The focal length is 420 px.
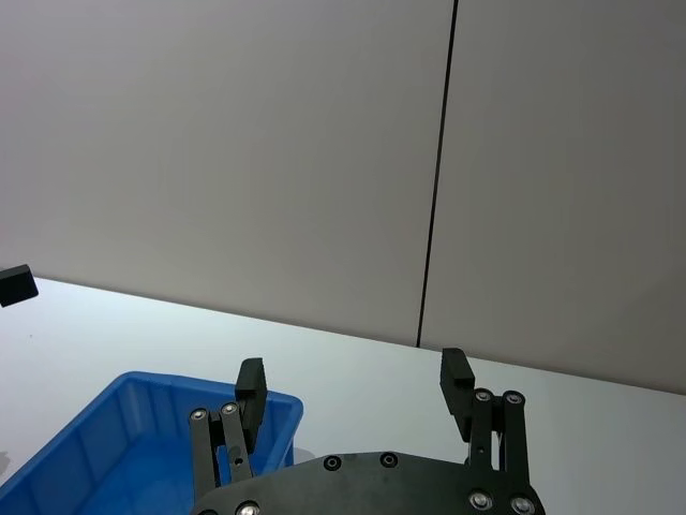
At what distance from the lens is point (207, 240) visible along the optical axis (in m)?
0.626

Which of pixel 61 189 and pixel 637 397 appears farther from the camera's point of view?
pixel 61 189

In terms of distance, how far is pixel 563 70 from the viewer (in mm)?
417

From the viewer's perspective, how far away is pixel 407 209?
0.518m

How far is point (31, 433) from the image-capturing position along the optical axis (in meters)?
0.422

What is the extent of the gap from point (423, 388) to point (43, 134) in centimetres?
67.2

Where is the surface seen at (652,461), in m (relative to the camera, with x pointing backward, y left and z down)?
(-0.407, -0.303, 0.198)

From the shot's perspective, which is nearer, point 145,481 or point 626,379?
point 145,481

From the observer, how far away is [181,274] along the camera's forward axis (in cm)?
66.4

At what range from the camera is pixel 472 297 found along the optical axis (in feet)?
1.750

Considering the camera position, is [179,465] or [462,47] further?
[462,47]

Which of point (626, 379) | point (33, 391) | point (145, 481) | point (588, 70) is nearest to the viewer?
point (145, 481)

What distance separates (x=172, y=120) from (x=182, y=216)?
0.136m

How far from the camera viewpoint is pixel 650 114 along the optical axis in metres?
0.409

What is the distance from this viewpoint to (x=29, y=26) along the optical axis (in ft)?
1.923

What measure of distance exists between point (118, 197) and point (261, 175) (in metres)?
0.252

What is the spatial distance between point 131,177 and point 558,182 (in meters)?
0.576

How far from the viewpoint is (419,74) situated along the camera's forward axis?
0.458 meters

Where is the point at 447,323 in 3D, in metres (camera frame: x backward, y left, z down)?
(-0.557, -0.142, 0.086)

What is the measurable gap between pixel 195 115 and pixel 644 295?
58.8 centimetres

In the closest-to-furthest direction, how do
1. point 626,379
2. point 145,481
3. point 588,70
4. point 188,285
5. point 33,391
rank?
1. point 145,481
2. point 588,70
3. point 33,391
4. point 626,379
5. point 188,285

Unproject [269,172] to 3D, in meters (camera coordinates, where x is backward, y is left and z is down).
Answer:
(-0.555, 0.093, -0.113)

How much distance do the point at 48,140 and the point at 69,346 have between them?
327 millimetres
